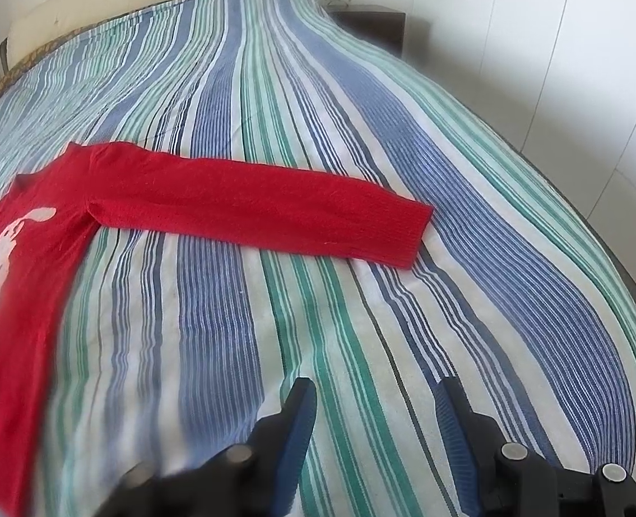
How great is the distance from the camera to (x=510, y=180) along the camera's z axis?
0.282 metres

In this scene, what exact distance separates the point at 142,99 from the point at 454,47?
1.395 metres

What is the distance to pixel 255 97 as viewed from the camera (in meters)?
0.468

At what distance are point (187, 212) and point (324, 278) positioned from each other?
6.04 inches

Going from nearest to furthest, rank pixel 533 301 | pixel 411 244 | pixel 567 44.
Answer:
pixel 533 301 → pixel 411 244 → pixel 567 44

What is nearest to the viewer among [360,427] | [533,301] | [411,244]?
[360,427]

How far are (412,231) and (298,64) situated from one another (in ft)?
1.521

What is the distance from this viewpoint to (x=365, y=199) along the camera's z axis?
292 millimetres

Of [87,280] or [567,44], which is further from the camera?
[567,44]

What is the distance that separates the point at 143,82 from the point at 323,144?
680 mm

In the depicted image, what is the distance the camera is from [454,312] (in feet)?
0.698

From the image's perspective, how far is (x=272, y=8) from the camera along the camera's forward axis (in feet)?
3.644

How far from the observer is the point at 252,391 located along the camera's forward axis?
19.5 centimetres

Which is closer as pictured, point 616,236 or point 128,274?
point 128,274

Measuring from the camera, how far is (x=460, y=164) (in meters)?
0.305

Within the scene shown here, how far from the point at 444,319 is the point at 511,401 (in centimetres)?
6.9

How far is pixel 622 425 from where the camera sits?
131mm

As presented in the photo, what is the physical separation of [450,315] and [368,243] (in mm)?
86

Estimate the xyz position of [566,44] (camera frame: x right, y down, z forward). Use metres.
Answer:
(0.733, -0.724, 0.725)

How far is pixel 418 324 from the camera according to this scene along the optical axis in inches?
8.28

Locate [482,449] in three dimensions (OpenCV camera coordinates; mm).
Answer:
(40, 47, 69)

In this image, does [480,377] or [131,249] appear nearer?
[480,377]

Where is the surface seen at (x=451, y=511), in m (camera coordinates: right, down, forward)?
(0.060, 0.121, 0.124)
